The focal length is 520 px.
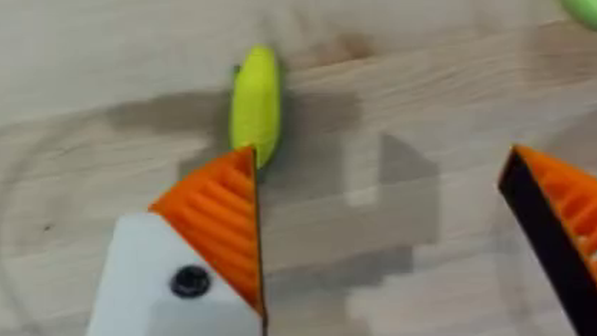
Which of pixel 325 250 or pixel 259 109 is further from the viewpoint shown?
pixel 325 250

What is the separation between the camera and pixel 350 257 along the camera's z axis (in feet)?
1.249

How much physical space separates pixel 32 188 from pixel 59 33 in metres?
0.113

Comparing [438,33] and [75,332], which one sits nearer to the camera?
[75,332]

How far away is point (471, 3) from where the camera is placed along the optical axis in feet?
1.358

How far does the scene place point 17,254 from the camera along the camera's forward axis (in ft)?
1.139

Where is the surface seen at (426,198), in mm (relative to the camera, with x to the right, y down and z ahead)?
(94, 23, 393)

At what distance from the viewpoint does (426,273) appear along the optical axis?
1.271 feet

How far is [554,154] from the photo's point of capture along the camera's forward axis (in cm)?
40.9

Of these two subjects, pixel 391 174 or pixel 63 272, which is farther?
pixel 391 174

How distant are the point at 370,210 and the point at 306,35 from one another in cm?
13.8

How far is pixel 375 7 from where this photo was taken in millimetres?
402

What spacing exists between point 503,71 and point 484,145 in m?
0.060

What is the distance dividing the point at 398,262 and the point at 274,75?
16.1 centimetres

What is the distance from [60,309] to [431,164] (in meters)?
0.283

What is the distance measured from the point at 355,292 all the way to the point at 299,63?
17.1 centimetres

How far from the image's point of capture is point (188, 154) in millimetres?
371

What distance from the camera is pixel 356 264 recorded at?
381 mm

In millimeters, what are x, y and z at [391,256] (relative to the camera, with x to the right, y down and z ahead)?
(67, 64, 385)

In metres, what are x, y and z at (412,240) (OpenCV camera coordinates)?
(0.083, 0.053, 0.388)

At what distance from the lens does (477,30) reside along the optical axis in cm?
41.2
